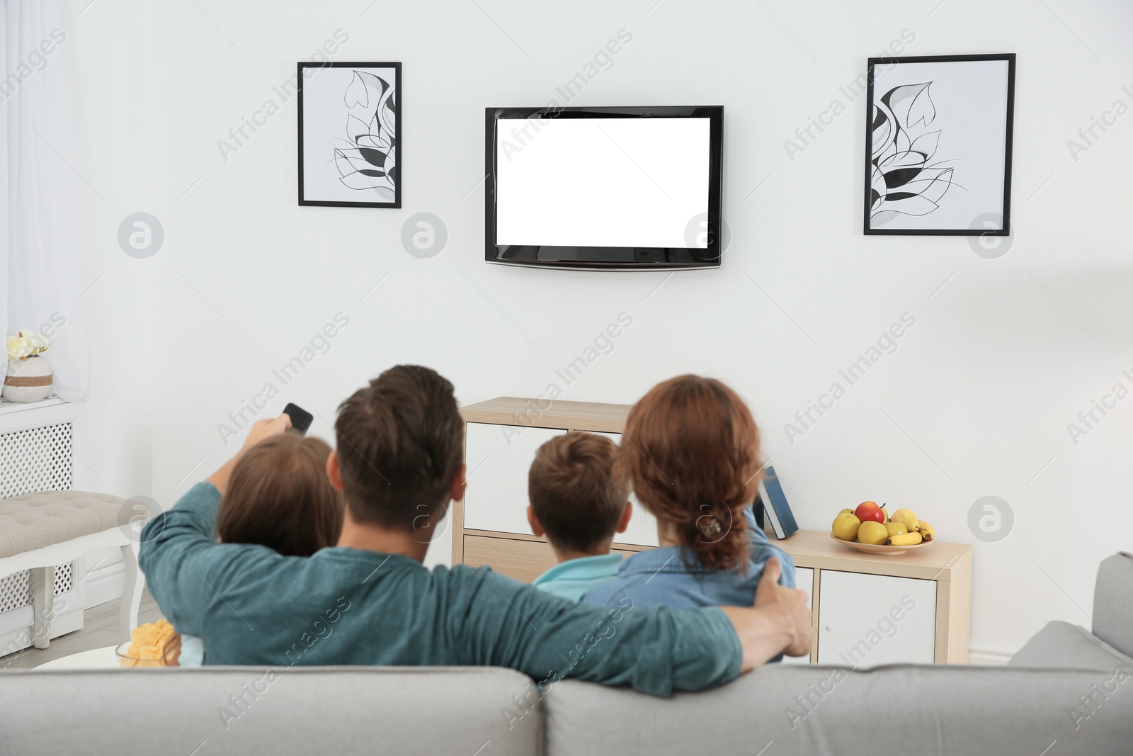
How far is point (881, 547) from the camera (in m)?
2.95
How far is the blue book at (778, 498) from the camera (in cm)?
319.5
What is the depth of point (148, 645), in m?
1.69
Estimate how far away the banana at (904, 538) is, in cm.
297.1
